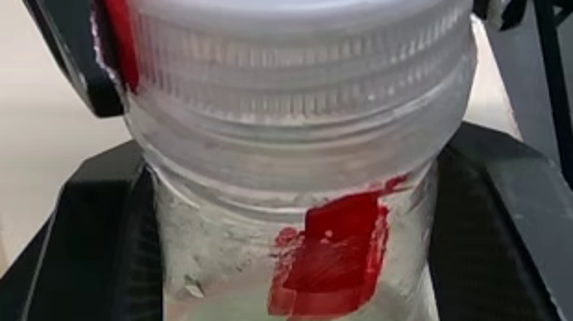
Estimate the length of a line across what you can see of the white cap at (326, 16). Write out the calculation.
True size: about 3.1 cm
Opposite edges: (134, 38), (470, 1)
Size in pixels = sqrt((470 - 134)^2 + (38 - 1)^2) = 338 px
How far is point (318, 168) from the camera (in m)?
0.07
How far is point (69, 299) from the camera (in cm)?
6.3
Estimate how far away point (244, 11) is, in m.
0.06
